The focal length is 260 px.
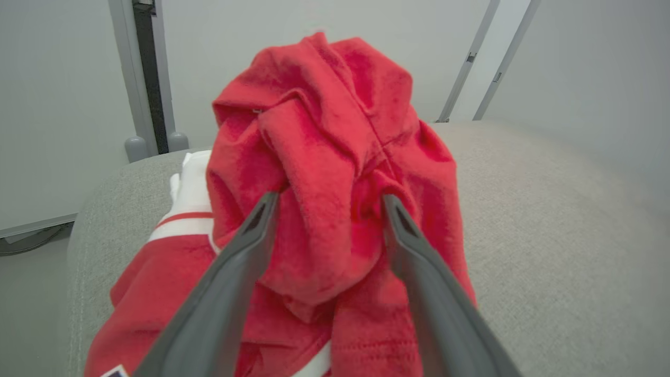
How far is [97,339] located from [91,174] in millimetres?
568

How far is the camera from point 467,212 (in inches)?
11.10

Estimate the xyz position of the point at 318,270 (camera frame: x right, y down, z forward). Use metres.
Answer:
(-0.006, 0.029, 0.092)

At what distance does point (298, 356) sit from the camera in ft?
0.349

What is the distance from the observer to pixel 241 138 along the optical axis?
11.7cm

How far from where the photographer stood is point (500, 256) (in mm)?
237

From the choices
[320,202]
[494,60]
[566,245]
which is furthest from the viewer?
[494,60]

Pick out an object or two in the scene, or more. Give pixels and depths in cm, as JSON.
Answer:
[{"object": "clothing", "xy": [323, 131], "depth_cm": 10.5}]

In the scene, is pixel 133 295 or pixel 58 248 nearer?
pixel 133 295

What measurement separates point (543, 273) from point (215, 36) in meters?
0.631

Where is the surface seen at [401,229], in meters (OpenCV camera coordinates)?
(0.022, 0.013, 0.085)

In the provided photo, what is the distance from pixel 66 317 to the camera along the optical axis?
17.2 centimetres

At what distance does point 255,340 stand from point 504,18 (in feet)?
3.970

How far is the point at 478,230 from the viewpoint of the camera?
0.854 feet

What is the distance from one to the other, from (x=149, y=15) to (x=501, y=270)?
2.070ft

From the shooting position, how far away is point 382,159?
10.9cm

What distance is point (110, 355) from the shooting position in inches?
4.19

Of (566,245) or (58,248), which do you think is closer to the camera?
(566,245)
